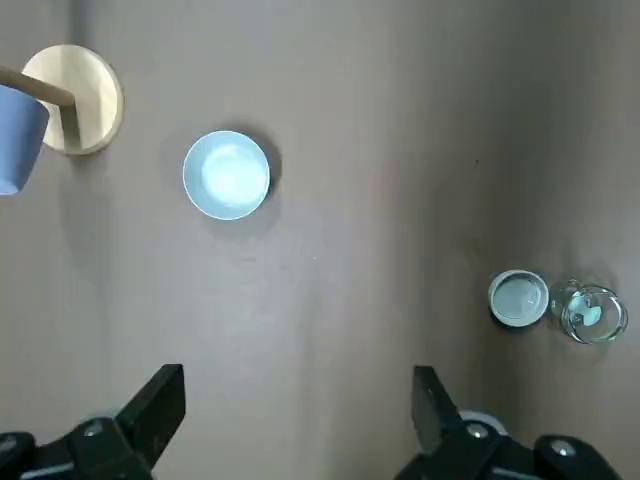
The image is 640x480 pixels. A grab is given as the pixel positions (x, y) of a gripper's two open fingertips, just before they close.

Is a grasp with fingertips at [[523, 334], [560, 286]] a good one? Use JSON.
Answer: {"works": false, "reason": "slips"}

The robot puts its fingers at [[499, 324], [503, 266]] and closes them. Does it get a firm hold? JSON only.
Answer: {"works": true}

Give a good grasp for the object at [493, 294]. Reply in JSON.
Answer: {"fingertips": [[496, 322], [512, 265]]}

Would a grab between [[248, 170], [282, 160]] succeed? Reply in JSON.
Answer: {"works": true}

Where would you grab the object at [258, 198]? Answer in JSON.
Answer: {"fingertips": [[224, 119], [229, 160]]}

